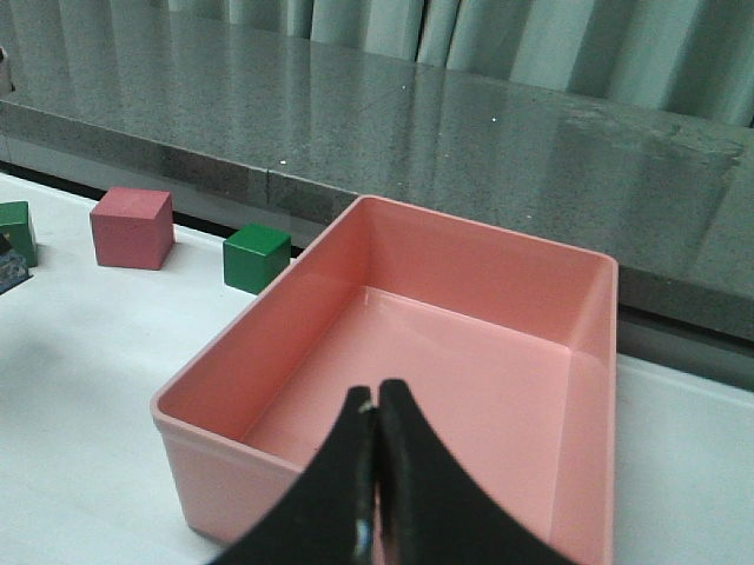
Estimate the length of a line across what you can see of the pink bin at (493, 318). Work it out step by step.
Physical size ≈ 25.7 cm
Edges: (191, 362), (613, 388)
Size in the image = √((613 - 191)² + (388 - 362)²) = 423 px
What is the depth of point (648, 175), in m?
0.73
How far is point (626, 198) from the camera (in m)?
0.66
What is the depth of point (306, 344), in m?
0.49
